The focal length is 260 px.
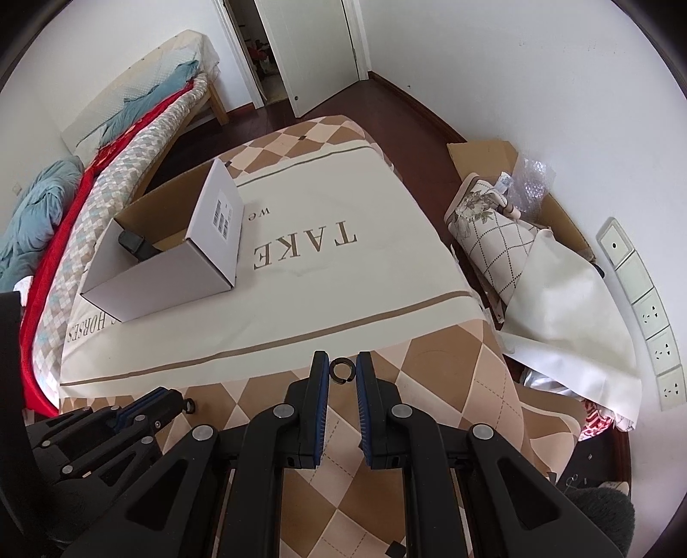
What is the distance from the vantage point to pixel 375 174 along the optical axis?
0.887ft

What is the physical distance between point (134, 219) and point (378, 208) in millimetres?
301

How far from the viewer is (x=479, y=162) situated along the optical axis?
22.67 inches

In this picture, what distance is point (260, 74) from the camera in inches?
87.95

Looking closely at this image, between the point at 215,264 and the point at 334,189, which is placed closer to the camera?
the point at 215,264

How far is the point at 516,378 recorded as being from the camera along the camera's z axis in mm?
488

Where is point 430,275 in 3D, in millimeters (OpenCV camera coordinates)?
(68, -12, 198)

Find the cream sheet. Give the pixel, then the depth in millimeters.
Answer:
[344,292], 204 millimeters

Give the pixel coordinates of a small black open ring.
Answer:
[342, 369]

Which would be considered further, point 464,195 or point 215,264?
point 464,195

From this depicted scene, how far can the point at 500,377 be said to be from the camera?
0.489ft

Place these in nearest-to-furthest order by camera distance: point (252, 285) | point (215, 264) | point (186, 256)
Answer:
point (186, 256), point (215, 264), point (252, 285)

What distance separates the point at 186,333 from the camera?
0.213 m

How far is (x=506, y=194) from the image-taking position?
588mm

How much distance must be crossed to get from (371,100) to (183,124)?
44.71 inches

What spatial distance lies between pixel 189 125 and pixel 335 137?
2.184m

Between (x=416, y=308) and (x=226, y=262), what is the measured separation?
0.537 feet

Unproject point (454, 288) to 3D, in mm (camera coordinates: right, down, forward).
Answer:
(85, -2, 189)

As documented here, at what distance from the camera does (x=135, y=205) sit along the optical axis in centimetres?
23.9
